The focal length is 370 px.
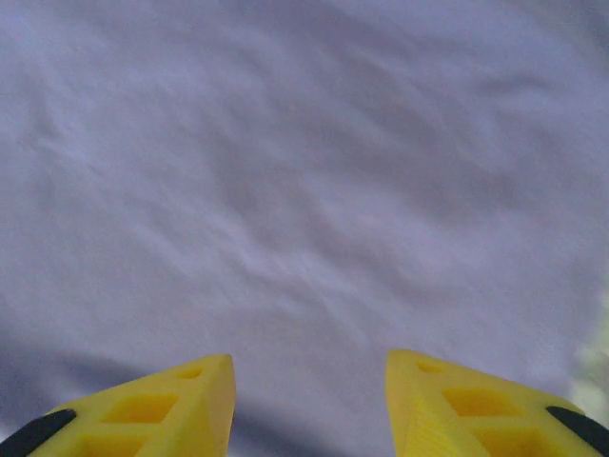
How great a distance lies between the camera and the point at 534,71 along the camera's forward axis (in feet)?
0.399

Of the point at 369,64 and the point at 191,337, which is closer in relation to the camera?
the point at 369,64

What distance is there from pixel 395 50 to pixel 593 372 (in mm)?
150

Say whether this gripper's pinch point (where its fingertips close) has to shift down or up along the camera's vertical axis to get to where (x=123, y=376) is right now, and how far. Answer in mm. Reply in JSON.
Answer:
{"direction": "down", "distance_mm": 26}

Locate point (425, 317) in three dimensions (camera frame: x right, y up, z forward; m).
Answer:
(0.047, -0.035, 0.146)

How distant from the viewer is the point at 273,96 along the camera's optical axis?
0.124 meters

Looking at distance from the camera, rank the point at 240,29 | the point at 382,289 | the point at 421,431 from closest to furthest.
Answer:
the point at 421,431 < the point at 240,29 < the point at 382,289

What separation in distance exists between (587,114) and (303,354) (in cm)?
13.5

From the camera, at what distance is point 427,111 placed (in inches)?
4.93

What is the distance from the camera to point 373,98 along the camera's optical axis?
12.4 cm

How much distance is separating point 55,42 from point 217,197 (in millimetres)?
71

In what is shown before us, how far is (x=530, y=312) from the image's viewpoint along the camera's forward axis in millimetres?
145

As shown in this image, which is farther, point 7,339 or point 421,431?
point 7,339

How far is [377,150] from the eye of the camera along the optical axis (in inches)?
5.07

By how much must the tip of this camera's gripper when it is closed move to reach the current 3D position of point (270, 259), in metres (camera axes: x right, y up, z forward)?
(-0.014, 0.024, 0.046)

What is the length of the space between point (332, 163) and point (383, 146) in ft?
0.061

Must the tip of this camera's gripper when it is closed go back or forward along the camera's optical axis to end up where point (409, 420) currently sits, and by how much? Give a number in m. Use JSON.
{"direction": "back", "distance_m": 0.019}

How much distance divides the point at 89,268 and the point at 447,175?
0.449 ft

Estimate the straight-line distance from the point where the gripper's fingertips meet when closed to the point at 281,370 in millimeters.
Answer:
65

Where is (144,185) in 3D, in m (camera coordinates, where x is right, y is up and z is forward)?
(-0.058, 0.016, 0.132)

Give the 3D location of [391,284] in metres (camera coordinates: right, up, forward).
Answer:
(0.033, -0.021, 0.142)

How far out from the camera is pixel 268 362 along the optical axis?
0.152 m

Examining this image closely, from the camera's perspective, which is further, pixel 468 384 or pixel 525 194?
pixel 525 194

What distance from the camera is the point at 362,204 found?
13.4cm

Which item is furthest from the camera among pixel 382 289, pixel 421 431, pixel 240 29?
pixel 382 289

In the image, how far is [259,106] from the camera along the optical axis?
125mm

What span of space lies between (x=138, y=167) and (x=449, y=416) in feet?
0.395
